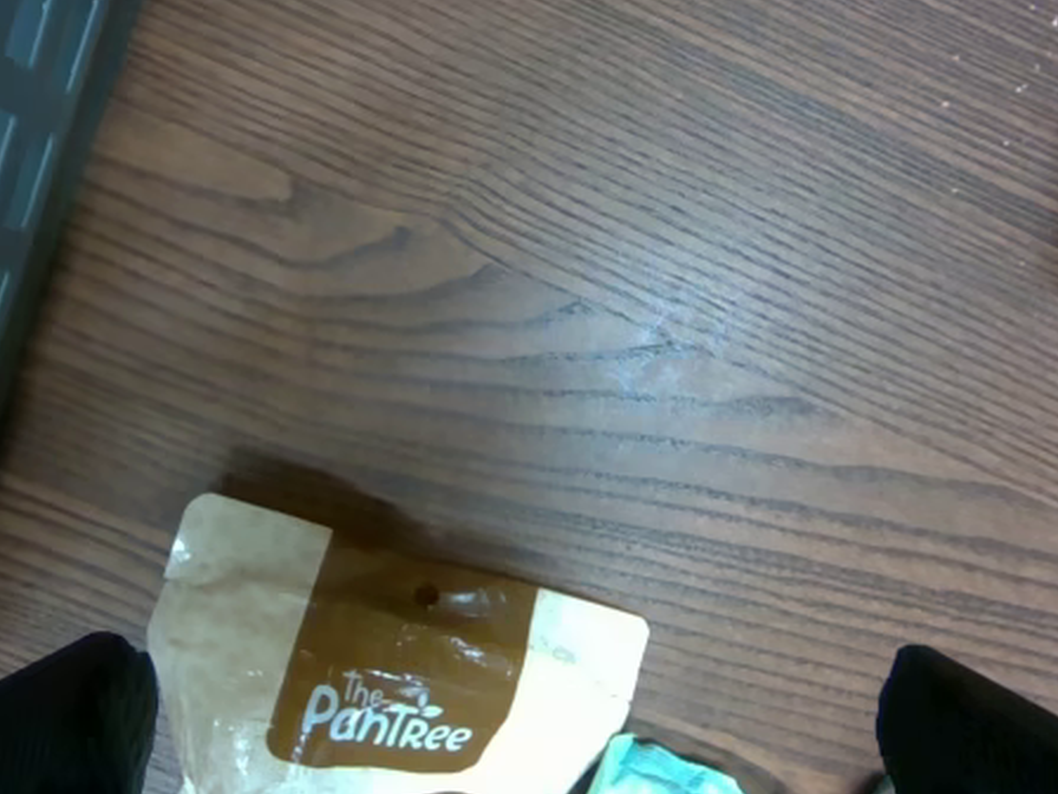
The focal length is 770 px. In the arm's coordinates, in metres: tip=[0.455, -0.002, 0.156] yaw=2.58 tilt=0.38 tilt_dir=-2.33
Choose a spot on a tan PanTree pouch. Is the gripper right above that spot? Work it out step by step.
Tan PanTree pouch: at (397, 688)
Spot straight below the gripper: (467, 470)
Offset right in the image ≈ -0.020 m
Offset up in the image ≈ -0.060 m
Image right, in the arm's axes = (cos(yaw), sin(yaw)) = (cos(2.58), sin(2.58)) = (-0.846, 0.533)
Image up, in the arm's axes = (-sin(yaw), cos(yaw)) = (-0.533, -0.846)
Move = offset right × image right + offset up × image up = -0.020 × (-0.846, 0.533) + (-0.060) × (-0.533, -0.846) = (0.049, 0.040) m
Goal = tip + move = (0.455, -0.002) + (0.049, 0.040) = (0.504, 0.038) m
Distance to move = √(0.049² + 0.040²) = 0.063 m
Lined up (within 0.02 m)? 0.063 ≥ 0.02, so no
